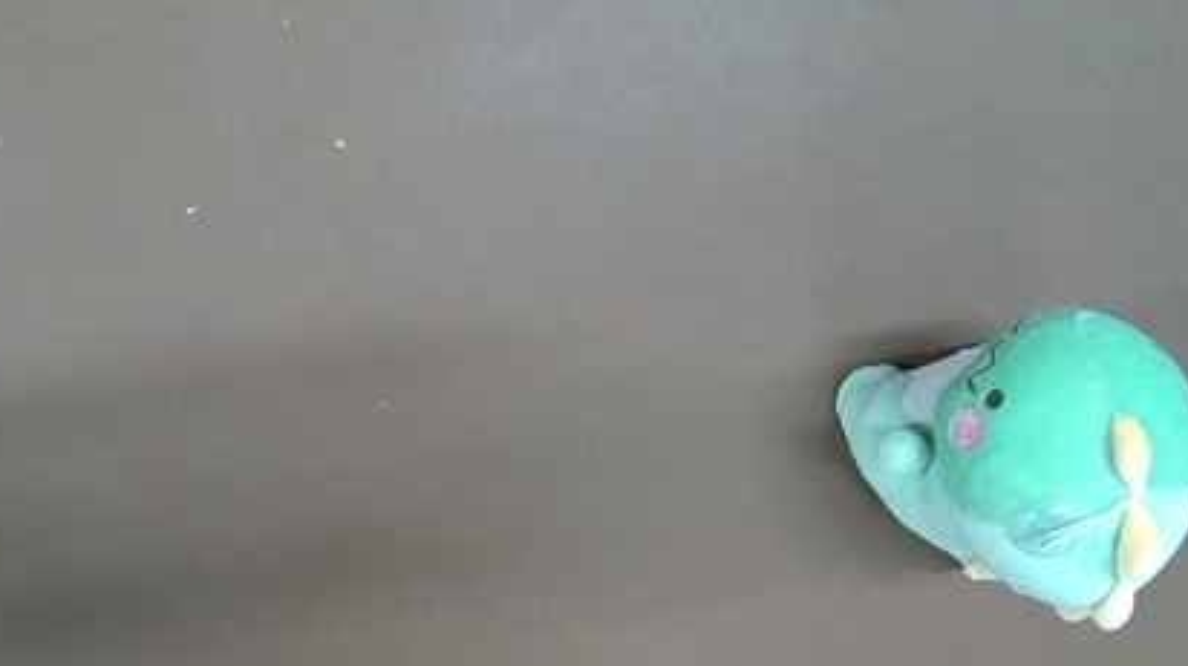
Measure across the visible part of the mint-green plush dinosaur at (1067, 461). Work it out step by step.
Real size ≈ 13.6 cm
Edge pixels: (930, 367), (1182, 541)
Apparent size = √((1182 − 930)² + (541 − 367)²) = 306 px
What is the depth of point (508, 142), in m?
0.561
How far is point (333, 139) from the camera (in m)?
0.559
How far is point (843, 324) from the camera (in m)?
0.590
